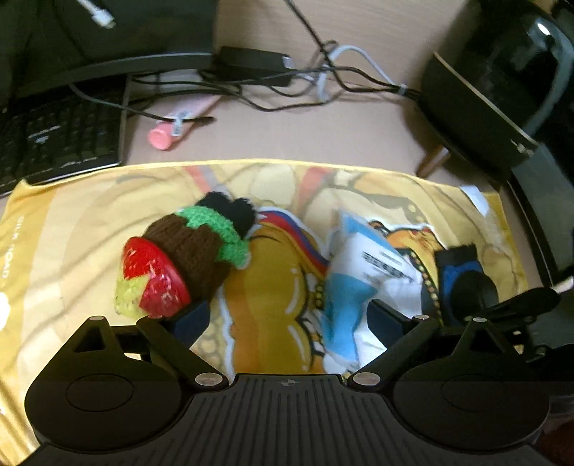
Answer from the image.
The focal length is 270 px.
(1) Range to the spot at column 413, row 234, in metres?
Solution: About 0.272 m
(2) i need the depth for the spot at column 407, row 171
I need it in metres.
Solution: About 0.328 m
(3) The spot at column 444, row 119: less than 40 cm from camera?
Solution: Yes
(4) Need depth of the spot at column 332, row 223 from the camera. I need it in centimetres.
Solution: About 25.6 cm
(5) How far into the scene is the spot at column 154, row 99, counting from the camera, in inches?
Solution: About 11.5 in
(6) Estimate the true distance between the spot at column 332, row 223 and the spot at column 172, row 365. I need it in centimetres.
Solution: About 21.1 cm
